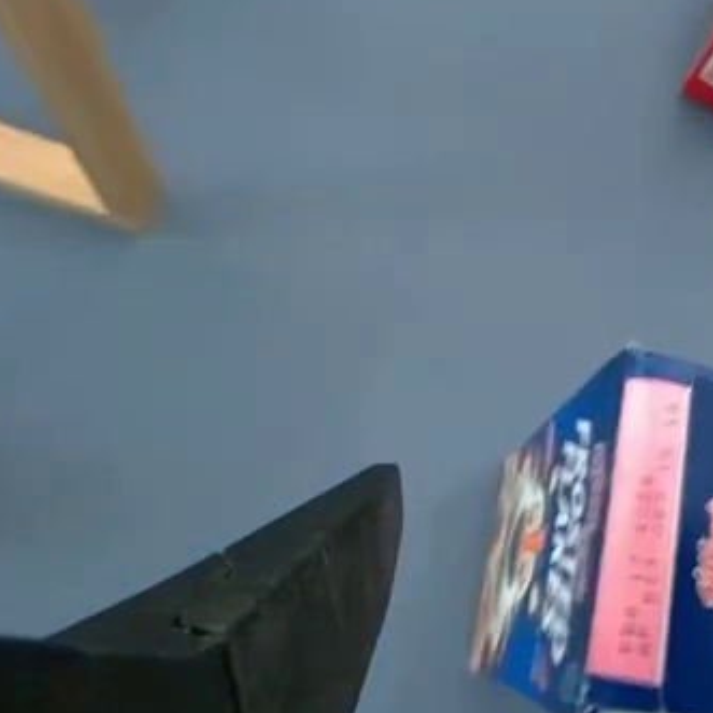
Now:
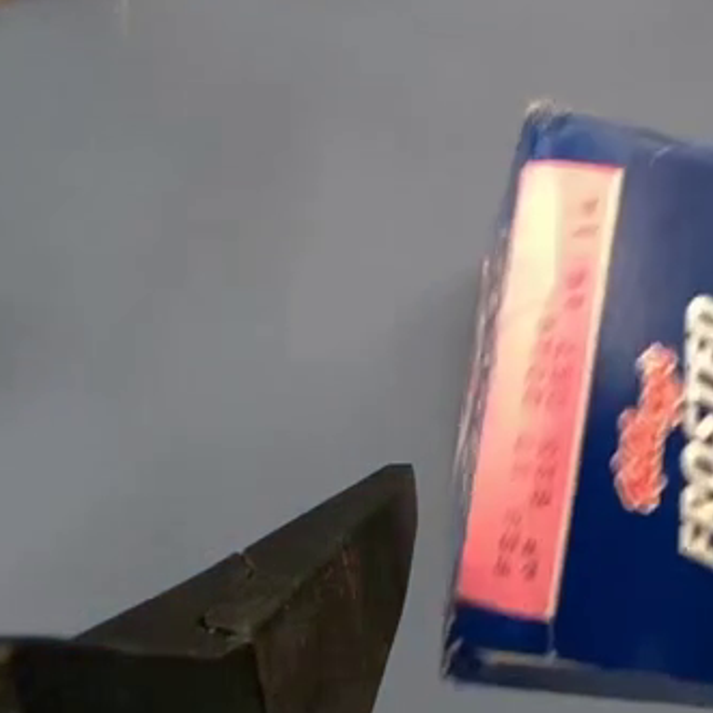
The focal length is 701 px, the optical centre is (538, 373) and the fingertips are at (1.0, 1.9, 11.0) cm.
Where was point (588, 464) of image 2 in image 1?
[679, 575]
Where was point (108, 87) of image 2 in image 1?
[214, 300]
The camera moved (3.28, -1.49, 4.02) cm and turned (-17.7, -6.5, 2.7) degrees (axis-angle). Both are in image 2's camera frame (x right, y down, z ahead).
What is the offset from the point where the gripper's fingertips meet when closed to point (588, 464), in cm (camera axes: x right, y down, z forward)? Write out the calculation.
Same point in image 1: (679, 575)
Lens distortion: small
Without the rotation = (679, 575) rotated by (17.7, 6.5, -2.7) degrees = (762, 347)
Disparity in x = 762 - 588 = 174 px
Pixels from centre = 762 - 538 = 224 px
Depth = (focal length × move right - pixels from centre × move ahead) / disparity = (701 × 3.28 - 224 × 4.02) / 174 = (2299.28 - 900.48) / 174 = 1398.8 / 174 = 8.0 cm
Right of the camera = (x - centre x) × depth / focal length = (588 - 538) × 8.0 / 701 = 0.6 cm
Down from the camera = (y - centre y) × depth / focal length = (464 - 373) × 8.0 / 701 = 1.0 cm
Offset = (right, down, depth) - fingertips = (0.6, 1.0, 8.0) - (1.0, 1.9, 11.0) = (-0.4, -0.9, -3.0) cm
Would the fingertips close on that exact spot? maybe
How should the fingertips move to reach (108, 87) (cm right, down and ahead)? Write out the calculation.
Same point in image 1: (214, 300)
Lens distortion: small
Without the rotation = (214, 300) rotated by (17.7, 6.5, -2.7) degrees = (277, 90)
Disparity in x = 277 - 108 = 169 px
Pixels from centre = 277 - 538 = -261 px
Depth = (focal length × move right - pixels from centre × move ahead) / disparity = (701 × 3.28 - (-261) × 4.02) / 169 = (2299.28 - (-1049.22)) / 169 = 3348.5 / 169 = 19.8 cm
Right of the camera ≈ -12.3 cm
Down from the camera ≈ -8.2 cm
Offset = (right, down, depth) - fingertips = (-12.3, -8.2, 19.8) - (1.0, 1.9, 11.0) = (-13.3, -10.1, 8.8) cm
Would the fingertips close on that exact spot? no
